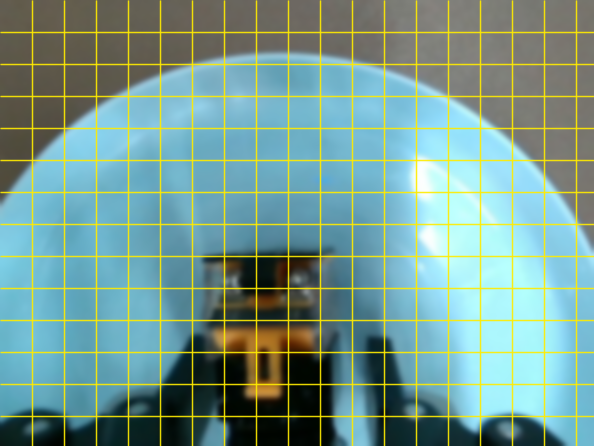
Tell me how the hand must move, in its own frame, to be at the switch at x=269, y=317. Left 0.003 m / up 0.031 m / back 0.037 m
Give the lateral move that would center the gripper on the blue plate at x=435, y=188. Right 0.041 m
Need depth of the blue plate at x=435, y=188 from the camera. 0.150 m
